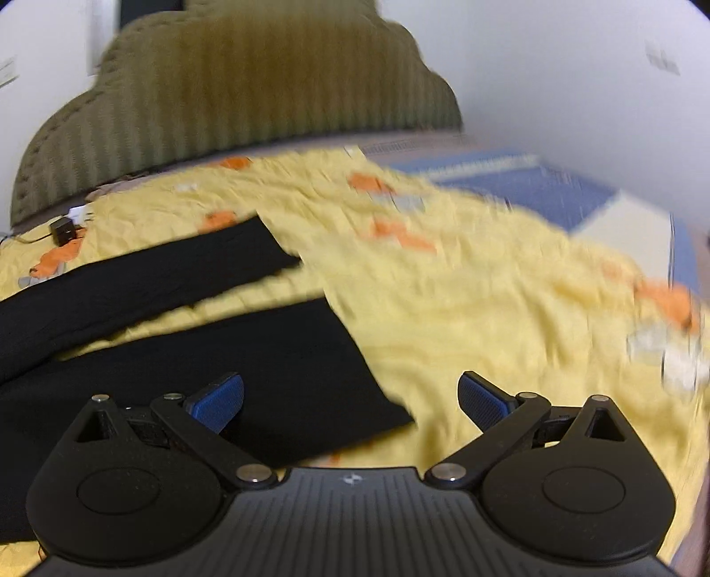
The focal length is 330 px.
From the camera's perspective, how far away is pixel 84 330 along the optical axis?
0.218 metres

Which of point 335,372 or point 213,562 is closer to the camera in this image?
point 213,562

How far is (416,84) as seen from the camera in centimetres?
141.6

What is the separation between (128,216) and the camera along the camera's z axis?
1.490 feet

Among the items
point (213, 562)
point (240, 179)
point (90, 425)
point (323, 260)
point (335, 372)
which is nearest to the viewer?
point (213, 562)

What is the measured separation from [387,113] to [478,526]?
164.0 cm

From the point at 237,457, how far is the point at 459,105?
2126 millimetres

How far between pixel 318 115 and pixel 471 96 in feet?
3.434

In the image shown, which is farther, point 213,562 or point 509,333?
point 509,333

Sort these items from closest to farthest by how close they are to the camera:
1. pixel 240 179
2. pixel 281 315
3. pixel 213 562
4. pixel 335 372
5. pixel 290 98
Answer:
pixel 213 562 → pixel 335 372 → pixel 281 315 → pixel 240 179 → pixel 290 98

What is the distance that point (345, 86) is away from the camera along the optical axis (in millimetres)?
1204

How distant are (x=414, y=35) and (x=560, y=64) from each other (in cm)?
77.1

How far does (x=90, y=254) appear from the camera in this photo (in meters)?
0.349

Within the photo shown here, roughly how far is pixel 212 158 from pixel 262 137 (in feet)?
0.688

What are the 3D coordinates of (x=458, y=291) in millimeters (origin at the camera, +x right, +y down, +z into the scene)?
(88, -3, 261)

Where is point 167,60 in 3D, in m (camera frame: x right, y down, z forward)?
(-0.592, -0.761, 0.747)

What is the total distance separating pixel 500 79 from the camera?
1.419 meters

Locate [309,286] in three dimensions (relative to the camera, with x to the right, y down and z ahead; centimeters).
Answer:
(-3.5, -0.8, 28.4)

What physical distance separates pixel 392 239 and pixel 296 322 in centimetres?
17.8

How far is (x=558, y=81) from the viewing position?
1.172m

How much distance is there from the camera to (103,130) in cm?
73.5

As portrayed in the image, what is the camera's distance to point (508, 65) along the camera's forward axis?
52.62 inches
